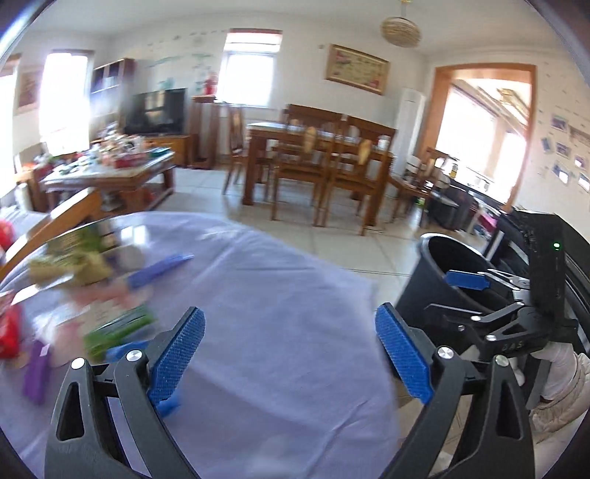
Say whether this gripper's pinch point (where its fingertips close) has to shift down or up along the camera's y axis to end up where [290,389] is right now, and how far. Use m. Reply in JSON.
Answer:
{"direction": "down", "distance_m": 0.079}

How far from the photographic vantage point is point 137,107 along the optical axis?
2477 millimetres

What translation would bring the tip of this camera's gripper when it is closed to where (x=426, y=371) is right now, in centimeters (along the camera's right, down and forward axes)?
(4.7, 0.8, -7.1)

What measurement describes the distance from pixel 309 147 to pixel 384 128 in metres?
0.603

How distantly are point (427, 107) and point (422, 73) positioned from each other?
0.667 m

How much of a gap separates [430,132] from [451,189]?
1159 millimetres

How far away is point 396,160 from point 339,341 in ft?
11.955

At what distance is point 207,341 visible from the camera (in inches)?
7.12

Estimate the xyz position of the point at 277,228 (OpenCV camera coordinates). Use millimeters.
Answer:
(-100, -148, 1844)

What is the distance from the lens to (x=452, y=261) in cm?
47.6

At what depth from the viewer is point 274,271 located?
0.901ft

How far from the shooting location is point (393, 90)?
2.747 m

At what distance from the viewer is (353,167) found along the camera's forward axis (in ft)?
5.993

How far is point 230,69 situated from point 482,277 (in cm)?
388.8

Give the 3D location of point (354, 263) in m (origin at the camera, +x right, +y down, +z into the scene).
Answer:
(0.465, 0.122, 1.614)

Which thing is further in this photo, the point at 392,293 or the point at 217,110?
the point at 217,110

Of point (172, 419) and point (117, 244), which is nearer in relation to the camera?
point (172, 419)

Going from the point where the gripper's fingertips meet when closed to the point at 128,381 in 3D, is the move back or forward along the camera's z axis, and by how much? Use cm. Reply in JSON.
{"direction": "back", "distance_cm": 8.2}

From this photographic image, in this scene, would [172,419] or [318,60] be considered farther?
[318,60]

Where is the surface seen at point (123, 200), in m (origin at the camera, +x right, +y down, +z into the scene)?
(-1.436, -0.399, 1.553)

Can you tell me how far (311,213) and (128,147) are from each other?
1965 mm

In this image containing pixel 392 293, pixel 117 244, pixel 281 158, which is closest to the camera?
pixel 117 244

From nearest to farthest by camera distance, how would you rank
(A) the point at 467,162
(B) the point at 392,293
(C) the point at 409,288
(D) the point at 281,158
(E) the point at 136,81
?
1. (C) the point at 409,288
2. (B) the point at 392,293
3. (D) the point at 281,158
4. (E) the point at 136,81
5. (A) the point at 467,162

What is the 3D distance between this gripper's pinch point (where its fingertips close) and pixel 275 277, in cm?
13.7

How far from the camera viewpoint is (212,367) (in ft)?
0.529

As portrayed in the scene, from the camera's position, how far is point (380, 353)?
0.195 meters

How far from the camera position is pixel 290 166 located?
1810 millimetres
